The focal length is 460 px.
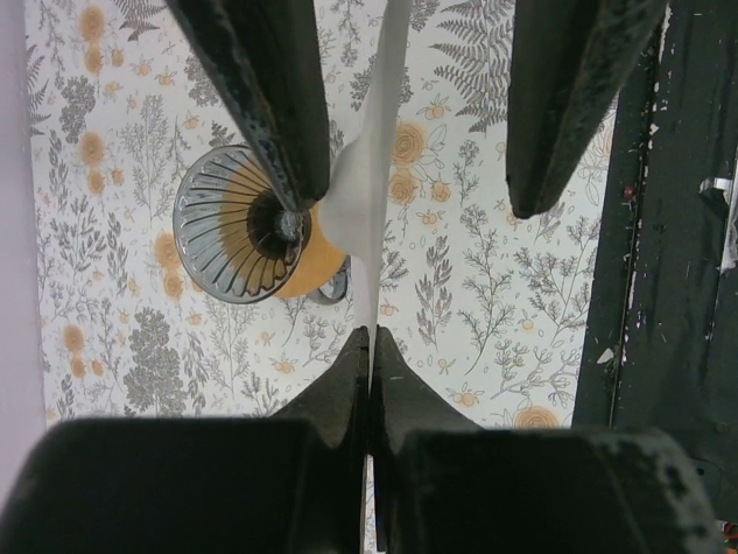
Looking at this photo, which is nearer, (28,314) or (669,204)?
(669,204)

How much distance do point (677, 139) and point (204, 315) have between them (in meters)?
0.50

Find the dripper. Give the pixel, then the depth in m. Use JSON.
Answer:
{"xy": [247, 224], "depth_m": 0.375}

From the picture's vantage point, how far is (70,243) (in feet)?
2.01

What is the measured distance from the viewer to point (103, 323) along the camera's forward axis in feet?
2.00

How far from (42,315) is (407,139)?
579mm

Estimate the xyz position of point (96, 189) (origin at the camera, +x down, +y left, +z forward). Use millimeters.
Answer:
(-112, 348, 584)

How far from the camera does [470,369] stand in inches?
17.09

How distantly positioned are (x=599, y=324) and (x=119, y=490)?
42.2 cm

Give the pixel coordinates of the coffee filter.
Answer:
(367, 183)

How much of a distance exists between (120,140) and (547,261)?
51.1cm

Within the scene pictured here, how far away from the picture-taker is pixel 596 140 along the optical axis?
1.218 ft

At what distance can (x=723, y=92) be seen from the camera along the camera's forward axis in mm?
334

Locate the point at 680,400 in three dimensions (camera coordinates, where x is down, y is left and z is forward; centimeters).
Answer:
(10.2, -25.7, 36.8)

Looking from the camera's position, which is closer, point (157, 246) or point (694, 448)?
point (694, 448)

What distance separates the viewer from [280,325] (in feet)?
1.66

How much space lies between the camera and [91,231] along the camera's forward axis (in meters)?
0.59

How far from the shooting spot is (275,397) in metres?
0.52

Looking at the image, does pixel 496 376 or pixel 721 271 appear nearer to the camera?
pixel 721 271
